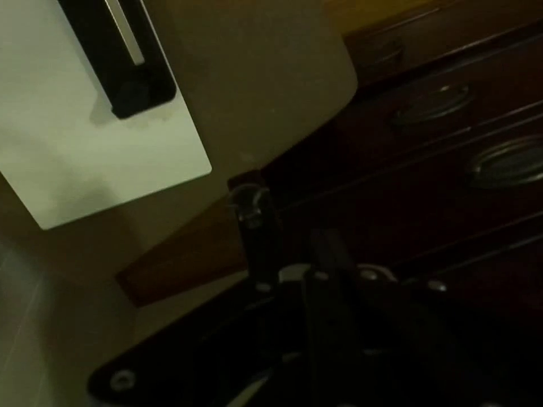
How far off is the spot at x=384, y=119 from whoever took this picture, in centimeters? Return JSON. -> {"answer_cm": 50.9}
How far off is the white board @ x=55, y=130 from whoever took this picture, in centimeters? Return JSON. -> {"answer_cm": 38.8}
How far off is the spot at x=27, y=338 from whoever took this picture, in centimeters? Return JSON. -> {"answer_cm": 66.6}
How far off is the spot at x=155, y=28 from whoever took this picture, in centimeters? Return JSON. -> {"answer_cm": 36.1}
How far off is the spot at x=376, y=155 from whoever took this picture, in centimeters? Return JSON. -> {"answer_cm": 45.7}
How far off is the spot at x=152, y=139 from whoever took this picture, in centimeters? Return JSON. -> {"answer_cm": 40.8}
